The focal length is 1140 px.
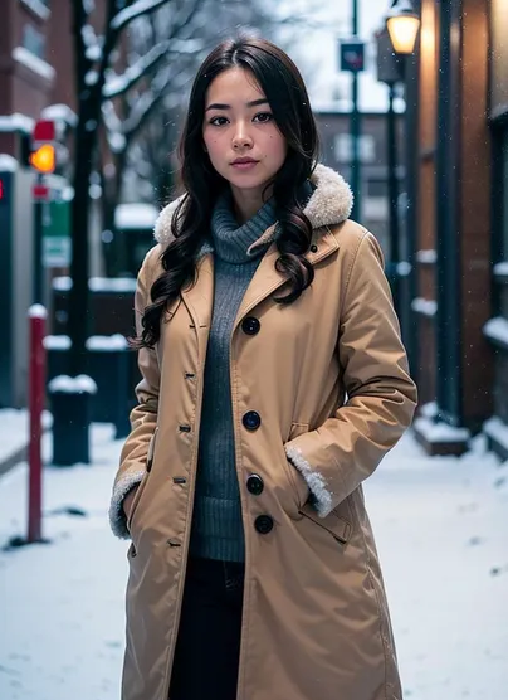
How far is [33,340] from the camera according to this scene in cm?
638

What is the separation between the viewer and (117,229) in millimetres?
19095

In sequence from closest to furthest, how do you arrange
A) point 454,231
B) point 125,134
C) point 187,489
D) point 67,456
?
point 187,489
point 454,231
point 67,456
point 125,134

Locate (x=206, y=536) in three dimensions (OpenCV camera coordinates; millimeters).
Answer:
(-96, 379, 2307)

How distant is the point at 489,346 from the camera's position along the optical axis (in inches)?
248

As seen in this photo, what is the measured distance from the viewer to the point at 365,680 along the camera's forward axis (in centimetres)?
232

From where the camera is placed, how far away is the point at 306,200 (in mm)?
2404

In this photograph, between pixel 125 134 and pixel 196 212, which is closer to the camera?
pixel 196 212

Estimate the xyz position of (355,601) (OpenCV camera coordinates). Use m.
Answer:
(0.21, 0.51, 2.32)

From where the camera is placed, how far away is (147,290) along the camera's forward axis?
2526mm

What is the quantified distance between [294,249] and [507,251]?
3235 millimetres

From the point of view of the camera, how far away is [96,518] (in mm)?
6935

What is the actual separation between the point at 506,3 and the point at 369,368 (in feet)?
6.24

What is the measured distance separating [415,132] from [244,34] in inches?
309

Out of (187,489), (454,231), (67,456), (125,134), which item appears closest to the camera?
(187,489)

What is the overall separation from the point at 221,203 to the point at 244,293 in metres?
0.26

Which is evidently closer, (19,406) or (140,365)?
(140,365)

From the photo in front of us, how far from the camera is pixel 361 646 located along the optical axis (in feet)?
7.59

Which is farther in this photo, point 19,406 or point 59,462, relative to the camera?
point 19,406

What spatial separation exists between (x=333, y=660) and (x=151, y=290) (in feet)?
2.82

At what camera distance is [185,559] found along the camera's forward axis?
2278 mm

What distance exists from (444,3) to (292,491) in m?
2.30

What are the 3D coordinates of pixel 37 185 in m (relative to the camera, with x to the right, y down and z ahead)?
(-1.59, -1.20, 8.34)
